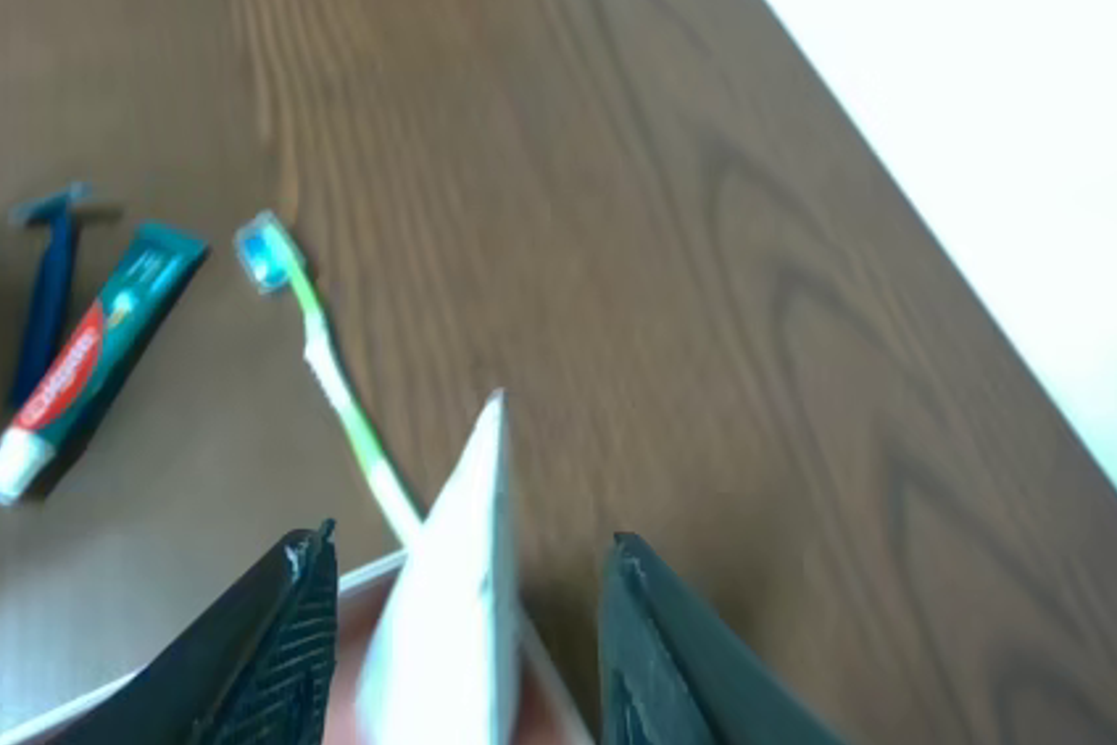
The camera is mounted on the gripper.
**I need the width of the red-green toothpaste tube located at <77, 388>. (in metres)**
0.031m wide.

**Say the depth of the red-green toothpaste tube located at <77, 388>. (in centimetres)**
37.0cm.

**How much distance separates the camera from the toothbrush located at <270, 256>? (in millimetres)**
Looks like 424mm.

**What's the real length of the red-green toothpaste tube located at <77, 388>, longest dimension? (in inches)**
I make the red-green toothpaste tube located at <77, 388> about 5.8in.

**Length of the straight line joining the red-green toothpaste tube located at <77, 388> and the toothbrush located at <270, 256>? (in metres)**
They're about 0.108m apart.

